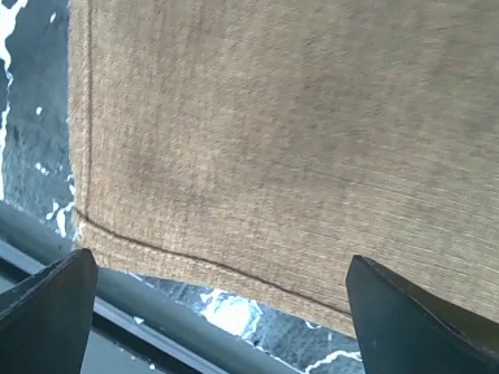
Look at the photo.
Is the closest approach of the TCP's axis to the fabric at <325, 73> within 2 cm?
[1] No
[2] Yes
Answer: 1
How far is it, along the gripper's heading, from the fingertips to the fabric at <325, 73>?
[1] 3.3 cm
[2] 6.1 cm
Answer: 2
